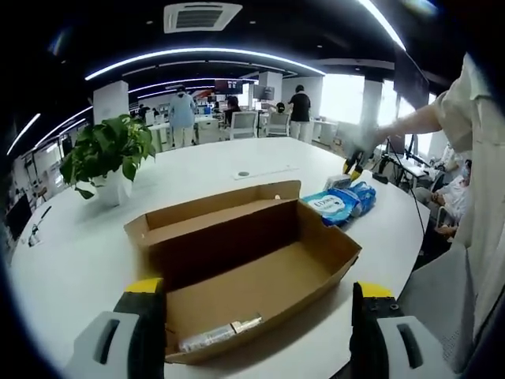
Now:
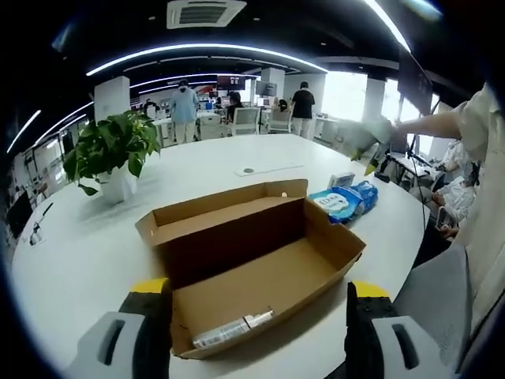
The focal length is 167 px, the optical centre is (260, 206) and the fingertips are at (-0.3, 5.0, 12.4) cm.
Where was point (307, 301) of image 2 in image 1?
[300, 306]
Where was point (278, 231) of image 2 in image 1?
[271, 234]
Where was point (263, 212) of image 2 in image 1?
[254, 214]
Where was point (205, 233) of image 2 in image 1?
[196, 235]
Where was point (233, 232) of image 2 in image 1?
[224, 234]
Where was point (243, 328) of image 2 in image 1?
[229, 334]
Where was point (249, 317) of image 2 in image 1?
[236, 323]
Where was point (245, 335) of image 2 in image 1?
[231, 340]
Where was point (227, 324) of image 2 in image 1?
[215, 329]
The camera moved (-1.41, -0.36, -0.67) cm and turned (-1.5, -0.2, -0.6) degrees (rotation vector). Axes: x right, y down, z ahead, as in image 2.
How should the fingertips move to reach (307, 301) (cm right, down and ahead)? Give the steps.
In image 1: (300, 306)
Lens distortion: too large to triangulate
Depth by eye: about 18.2 cm
Right of the camera: about 5.9 cm
Down from the camera: about 12.0 cm
Offset = (right, down, depth) - fingertips = (5.9, 12.0, 18.2) - (-0.3, 5.0, 12.4) = (6.2, 7.0, 5.8) cm
Between the fingers? no
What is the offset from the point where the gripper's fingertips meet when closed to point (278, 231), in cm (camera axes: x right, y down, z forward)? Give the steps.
In image 1: (271, 234)
Lens distortion: small
Corrected for the turn = (271, 234) rotated by (1.5, 0.2, 0.6) degrees = (271, 230)
Parallax in x = 271 - 278 = -7 px, too small to triangulate
Depth by eye: about 31.9 cm
Right of the camera = (x - centre x) * depth / focal length = (278 - 260) * 31.9 / 167 = 3.4 cm
Down from the camera = (y - centre y) * depth / focal length = (231 - 206) * 31.9 / 167 = 4.8 cm
Offset = (right, down, depth) - fingertips = (3.4, 4.8, 31.9) - (-0.3, 5.0, 12.4) = (3.7, -0.2, 19.5) cm
Between the fingers? no
